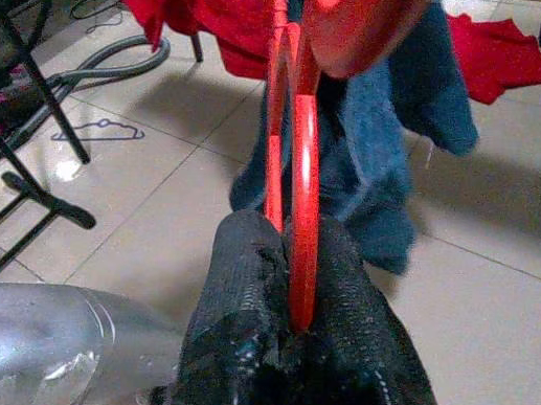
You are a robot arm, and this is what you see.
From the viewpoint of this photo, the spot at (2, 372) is 28 centimetres away.
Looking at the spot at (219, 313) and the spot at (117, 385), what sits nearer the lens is the spot at (219, 313).
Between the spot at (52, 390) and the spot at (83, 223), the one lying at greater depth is the spot at (83, 223).
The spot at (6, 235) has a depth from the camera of 109 centimetres.
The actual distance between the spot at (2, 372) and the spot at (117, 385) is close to 9 centimetres.
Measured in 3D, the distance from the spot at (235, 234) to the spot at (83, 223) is 109 centimetres.
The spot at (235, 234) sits 8 centimetres from the camera.
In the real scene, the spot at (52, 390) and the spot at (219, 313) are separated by 33 centimetres, point to point.
